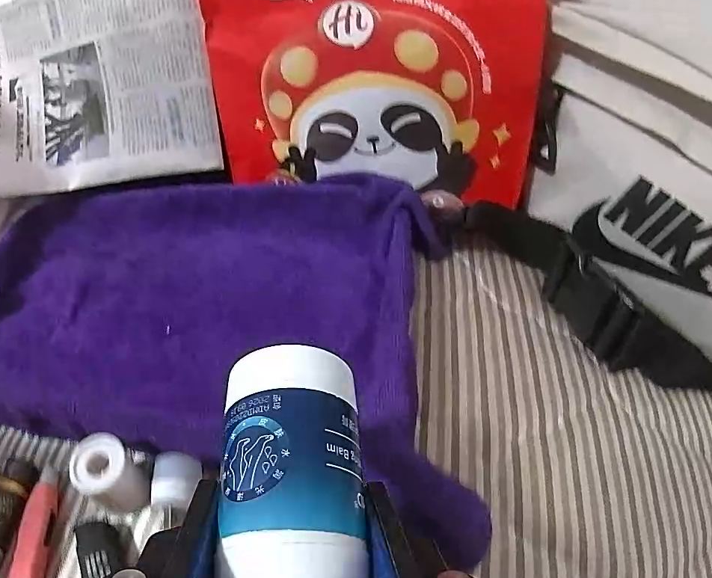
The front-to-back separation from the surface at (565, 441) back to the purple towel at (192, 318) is 6 cm.
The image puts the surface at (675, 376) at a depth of 23 cm.
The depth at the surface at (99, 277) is 31 cm.
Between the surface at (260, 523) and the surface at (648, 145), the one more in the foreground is the surface at (260, 523).
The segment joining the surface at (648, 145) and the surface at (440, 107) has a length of 14 cm.
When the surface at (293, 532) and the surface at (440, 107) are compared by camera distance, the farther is the surface at (440, 107).
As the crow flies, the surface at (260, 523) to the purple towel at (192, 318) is 21 cm.
